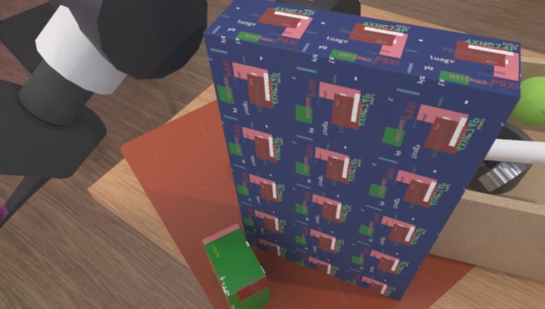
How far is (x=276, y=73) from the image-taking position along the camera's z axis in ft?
0.827

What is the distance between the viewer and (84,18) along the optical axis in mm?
266

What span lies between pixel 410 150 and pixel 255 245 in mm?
272

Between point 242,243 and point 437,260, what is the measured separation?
0.241 metres

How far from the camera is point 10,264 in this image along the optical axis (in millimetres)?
1260

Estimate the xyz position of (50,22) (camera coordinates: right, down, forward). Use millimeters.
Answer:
(-173, -102, 295)

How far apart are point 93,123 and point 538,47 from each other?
7.214ft

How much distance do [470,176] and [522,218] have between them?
0.554 ft

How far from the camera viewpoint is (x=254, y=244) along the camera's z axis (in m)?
0.472

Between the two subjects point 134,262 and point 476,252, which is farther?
point 134,262

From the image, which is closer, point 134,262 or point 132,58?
point 132,58

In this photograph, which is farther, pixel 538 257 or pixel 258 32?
pixel 538 257

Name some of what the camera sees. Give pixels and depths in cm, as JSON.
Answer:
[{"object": "box", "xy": [354, 132], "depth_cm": 26.4}]

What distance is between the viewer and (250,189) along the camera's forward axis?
14.84 inches

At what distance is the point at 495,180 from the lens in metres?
0.438

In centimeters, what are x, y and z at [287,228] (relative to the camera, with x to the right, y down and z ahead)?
(1.6, 8.0, 40.6)

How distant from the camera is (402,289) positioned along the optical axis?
403 millimetres

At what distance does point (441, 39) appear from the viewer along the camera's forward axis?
0.233 m
